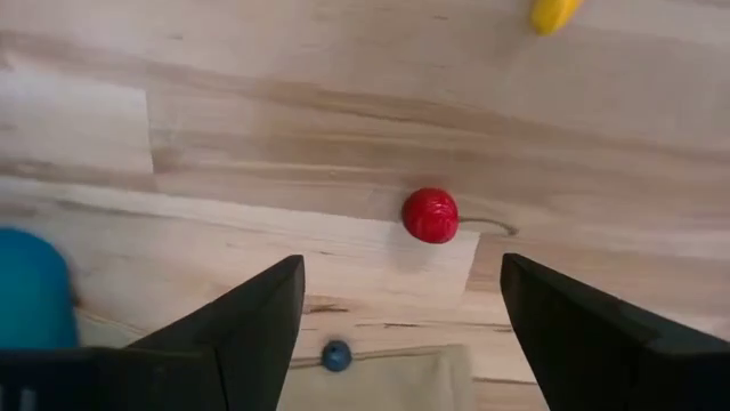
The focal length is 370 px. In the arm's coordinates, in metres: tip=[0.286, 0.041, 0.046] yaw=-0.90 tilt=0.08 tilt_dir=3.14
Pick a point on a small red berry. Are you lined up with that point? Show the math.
Small red berry: pixel (430, 216)
Going straight down, the gripper lands at: (404, 204)
Gap right in the image ≈ 0.010 m
Gap up in the image ≈ -0.002 m
Image right, in the arm's axes = (cos(yaw), sin(yaw)) = (cos(-0.90), sin(-0.90)) = (0.622, -0.783)
Image up, in the arm's axes = (-sin(yaw), cos(yaw)) = (0.783, 0.622)
Move = gap right × image right + gap up × image up = 0.010 × (0.622, -0.783) + (-0.002) × (0.783, 0.622) = (0.005, -0.009) m
New position = tip + move = (0.286, 0.041) + (0.005, -0.009) = (0.291, 0.032) m
Distance to move = √(0.005² + (-0.009)²) = 0.010 m
Lined up (within 0.02 m)? 0.010 < 0.02, so yes
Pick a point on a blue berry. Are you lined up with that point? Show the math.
Blue berry: pixel (335, 356)
Going straight down, the gripper lands at: (404, 204)
Gap right in the image ≈ -0.031 m
Gap up in the image ≈ -0.080 m
Image right, in the arm's axes = (cos(yaw), sin(yaw)) = (cos(-0.90), sin(-0.90)) = (0.622, -0.783)
Image up, in the arm's axes = (-sin(yaw), cos(yaw)) = (0.783, 0.622)
Move = gap right × image right + gap up × image up = -0.031 × (0.622, -0.783) + (-0.080) × (0.783, 0.622) = (-0.082, -0.025) m
New position = tip + move = (0.286, 0.041) + (-0.082, -0.025) = (0.204, 0.016) m
Distance to move = √((-0.082)² + (-0.025)²) = 0.086 m
Lined up (within 0.02 m)? 0.086 ≥ 0.02, so no
